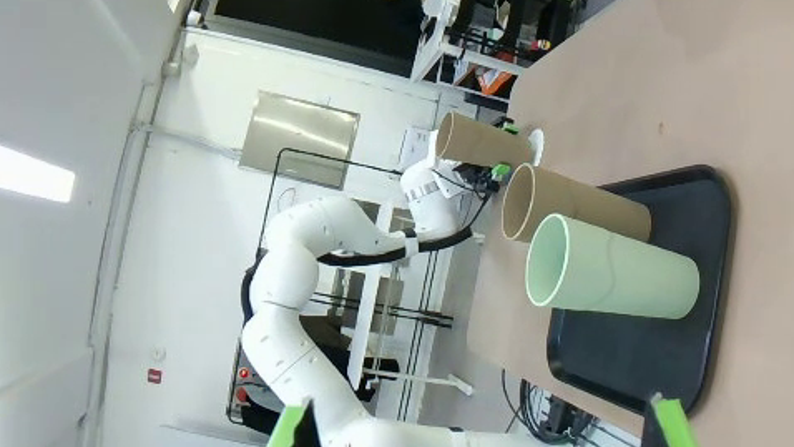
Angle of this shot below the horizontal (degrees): 10
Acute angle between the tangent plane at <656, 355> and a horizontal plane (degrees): 1
